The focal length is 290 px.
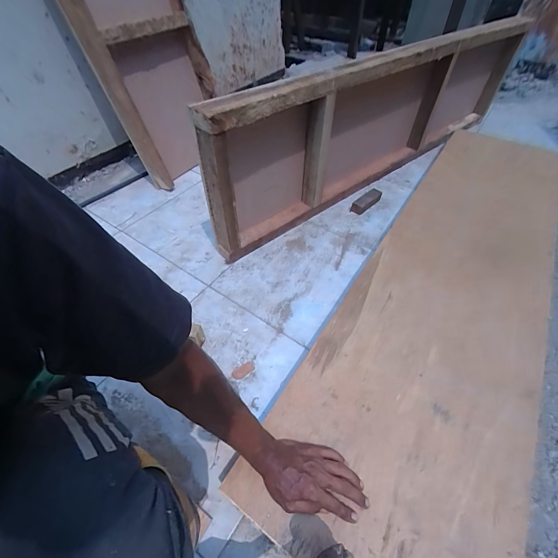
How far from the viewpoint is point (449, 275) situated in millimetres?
710

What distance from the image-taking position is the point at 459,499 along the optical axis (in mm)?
440

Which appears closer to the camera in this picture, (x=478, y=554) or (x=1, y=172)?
(x=1, y=172)

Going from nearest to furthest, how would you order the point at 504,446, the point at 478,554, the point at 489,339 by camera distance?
the point at 478,554
the point at 504,446
the point at 489,339

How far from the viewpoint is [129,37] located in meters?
0.926

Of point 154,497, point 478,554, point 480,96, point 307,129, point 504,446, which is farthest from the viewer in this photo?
point 480,96

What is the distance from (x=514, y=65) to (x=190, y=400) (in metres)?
2.794

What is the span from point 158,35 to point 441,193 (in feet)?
3.405

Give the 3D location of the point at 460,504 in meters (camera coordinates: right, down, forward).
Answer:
(0.275, 0.341, 0.436)

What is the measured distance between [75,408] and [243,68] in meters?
2.036

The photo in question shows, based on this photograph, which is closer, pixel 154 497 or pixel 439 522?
pixel 154 497

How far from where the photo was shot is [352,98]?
2.582 feet

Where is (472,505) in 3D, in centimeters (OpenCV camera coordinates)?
(29.2, 34.2, 43.4)

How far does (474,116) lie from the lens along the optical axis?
1.498m

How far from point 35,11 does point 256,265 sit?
103.5 cm

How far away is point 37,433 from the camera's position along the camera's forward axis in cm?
29.0

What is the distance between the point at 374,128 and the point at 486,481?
96.5cm

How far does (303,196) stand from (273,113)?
1.124 ft

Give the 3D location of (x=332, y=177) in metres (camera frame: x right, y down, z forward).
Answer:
(0.188, -0.355, 0.999)

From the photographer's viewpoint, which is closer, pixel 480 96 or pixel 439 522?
pixel 439 522

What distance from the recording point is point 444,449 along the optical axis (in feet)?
1.574

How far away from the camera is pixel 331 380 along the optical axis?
0.562 metres

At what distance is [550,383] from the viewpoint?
0.633 m
